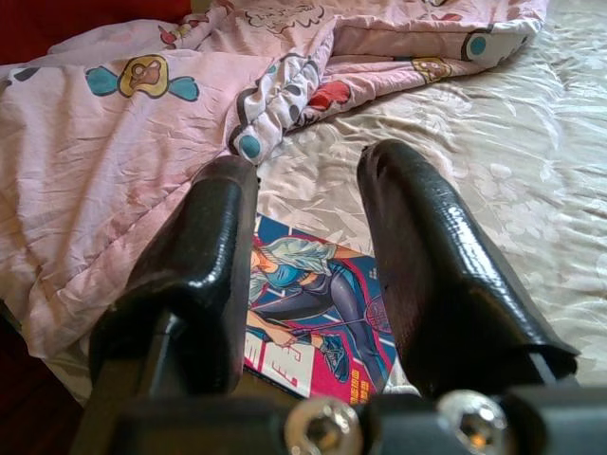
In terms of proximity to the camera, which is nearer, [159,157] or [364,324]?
[364,324]

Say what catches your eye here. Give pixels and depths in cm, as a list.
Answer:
- magazine [313,303]: 34.8 cm

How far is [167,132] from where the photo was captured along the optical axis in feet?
1.414

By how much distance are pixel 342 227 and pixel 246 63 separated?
11.78 inches

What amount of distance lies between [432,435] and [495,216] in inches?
17.93

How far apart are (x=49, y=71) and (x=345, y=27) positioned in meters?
0.428

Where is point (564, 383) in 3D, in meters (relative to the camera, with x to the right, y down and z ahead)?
(0.042, 0.026, 0.060)

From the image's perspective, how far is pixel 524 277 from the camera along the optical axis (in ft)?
1.295

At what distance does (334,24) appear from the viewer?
1.954 ft

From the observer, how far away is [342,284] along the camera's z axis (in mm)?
360

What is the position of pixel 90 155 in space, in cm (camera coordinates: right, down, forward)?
(-22.2, -7.2, 39.9)

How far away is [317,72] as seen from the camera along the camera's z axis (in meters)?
0.553

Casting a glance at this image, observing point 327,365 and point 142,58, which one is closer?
point 327,365

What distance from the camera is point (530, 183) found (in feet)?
1.611

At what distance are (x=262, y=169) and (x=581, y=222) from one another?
0.391 m

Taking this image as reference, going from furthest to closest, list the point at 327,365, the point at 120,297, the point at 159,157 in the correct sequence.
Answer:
the point at 159,157 > the point at 327,365 > the point at 120,297

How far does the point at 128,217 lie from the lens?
0.382 m

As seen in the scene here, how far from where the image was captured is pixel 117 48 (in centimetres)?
56.3
